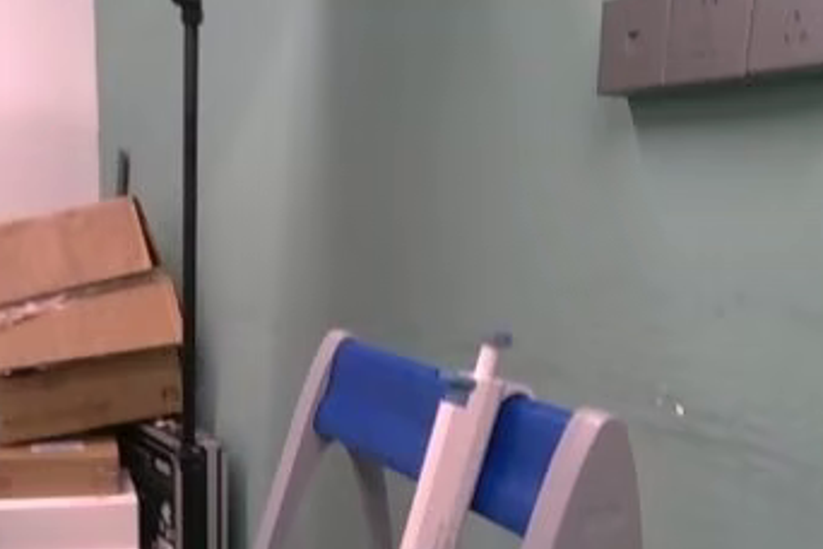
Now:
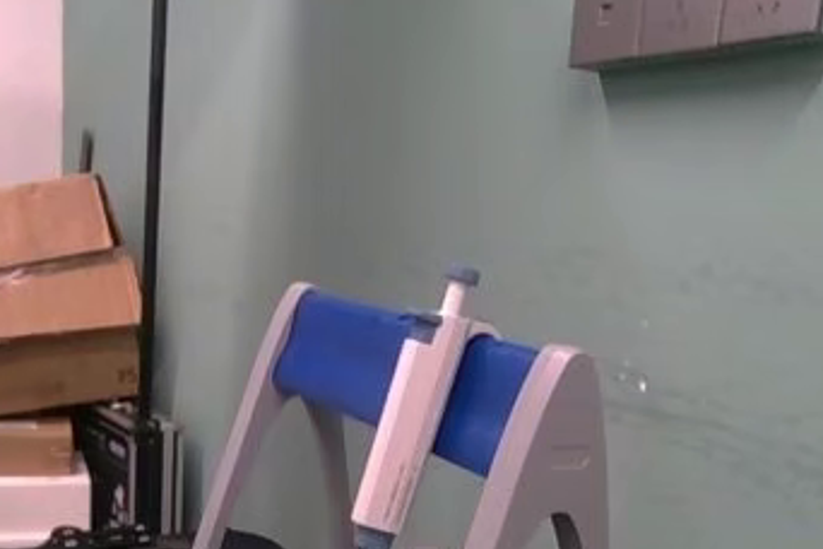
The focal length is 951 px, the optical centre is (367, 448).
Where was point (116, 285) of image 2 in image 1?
[157, 305]
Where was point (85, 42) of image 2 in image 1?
[118, 64]
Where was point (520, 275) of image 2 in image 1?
[555, 299]
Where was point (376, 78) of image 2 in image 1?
[405, 102]
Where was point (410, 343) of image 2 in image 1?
[445, 406]
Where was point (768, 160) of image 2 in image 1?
[799, 187]
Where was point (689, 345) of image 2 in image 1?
[725, 370]
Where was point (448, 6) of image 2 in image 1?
[475, 31]
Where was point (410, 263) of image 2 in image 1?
[444, 286]
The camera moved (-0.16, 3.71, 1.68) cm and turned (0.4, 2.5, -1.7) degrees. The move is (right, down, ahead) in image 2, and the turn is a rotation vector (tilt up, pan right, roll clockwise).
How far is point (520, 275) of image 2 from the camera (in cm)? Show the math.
Match in image 1: (555, 299)
Lens distortion: small
Without the rotation = (555, 299) rotated by (-0.4, -2.5, 1.7) degrees = (516, 312)
Parallax in y = 312 - 275 = 37 px
Pixels from centre = 312 - 448 = -136 px
Depth = (focal length · move down - pixels from centre · move ahead) / parallax = (951 · 3.71 - (-136) · 1.68) / 37 = (3528.21 - (-228.48)) / 37 = 3756.69 / 37 = 101.5 cm
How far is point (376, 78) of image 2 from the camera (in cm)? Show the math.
Match in image 1: (405, 102)
Lens distortion: small
Without the rotation = (405, 102) rotated by (-0.4, -2.5, 1.7) degrees = (374, 111)
Parallax in y = 111 - 78 = 33 px
Pixels from centre = 111 - 448 = -337 px
Depth = (focal length · move down - pixels from centre · move ahead) / parallax = (951 · 3.71 - (-337) · 1.68) / 33 = (3528.21 - (-566.16)) / 33 = 4094.37 / 33 = 124.1 cm
